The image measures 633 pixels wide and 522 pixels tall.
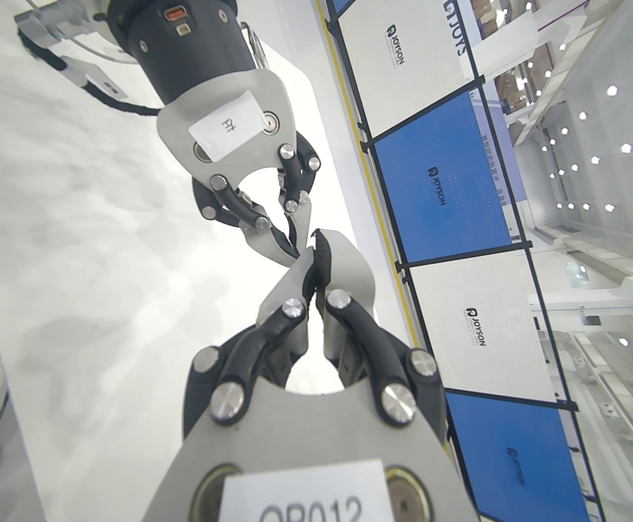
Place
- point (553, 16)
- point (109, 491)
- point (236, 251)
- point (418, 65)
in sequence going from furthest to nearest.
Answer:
point (553, 16) > point (418, 65) > point (236, 251) > point (109, 491)

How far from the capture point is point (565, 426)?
1599mm

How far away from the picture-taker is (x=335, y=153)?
189.7 centimetres

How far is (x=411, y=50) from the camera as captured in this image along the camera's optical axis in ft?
6.461

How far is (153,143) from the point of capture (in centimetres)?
27.0

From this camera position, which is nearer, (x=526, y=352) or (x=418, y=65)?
(x=526, y=352)

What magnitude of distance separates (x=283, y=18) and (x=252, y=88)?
234.9 cm

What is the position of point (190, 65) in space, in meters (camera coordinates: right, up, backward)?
(-0.063, 0.090, -0.107)

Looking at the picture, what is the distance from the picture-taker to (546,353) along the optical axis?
1.633 m

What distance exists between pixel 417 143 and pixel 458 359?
200.4 centimetres

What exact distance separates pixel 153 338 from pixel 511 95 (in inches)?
276.71

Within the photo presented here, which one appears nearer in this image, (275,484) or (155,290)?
(275,484)

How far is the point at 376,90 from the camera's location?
2.213 metres

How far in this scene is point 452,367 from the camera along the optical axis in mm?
2009

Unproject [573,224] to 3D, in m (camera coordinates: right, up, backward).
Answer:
(5.711, 0.576, -5.007)

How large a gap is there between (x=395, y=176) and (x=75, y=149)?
2.376 meters

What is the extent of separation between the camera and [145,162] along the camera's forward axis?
0.259 metres

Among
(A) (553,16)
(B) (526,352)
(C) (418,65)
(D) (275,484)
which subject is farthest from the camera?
(A) (553,16)

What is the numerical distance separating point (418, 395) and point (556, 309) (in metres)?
6.763

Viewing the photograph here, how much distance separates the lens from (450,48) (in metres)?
1.824

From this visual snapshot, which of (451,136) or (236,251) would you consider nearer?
(236,251)

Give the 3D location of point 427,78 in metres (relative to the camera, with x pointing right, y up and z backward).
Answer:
(0.944, 1.508, -1.950)

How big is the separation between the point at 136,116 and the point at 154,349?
0.270 m
